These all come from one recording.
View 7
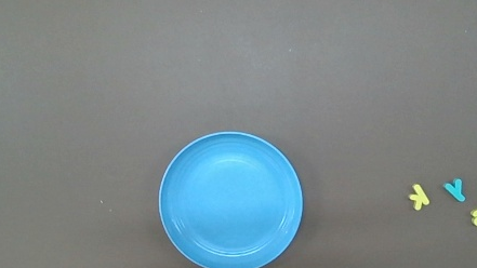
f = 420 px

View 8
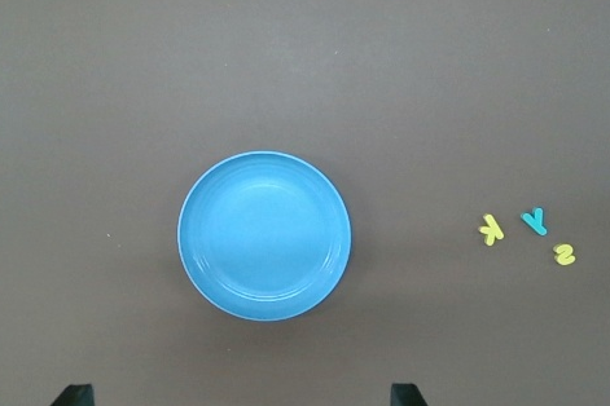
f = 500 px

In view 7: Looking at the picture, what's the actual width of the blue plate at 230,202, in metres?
Roughly 0.199m
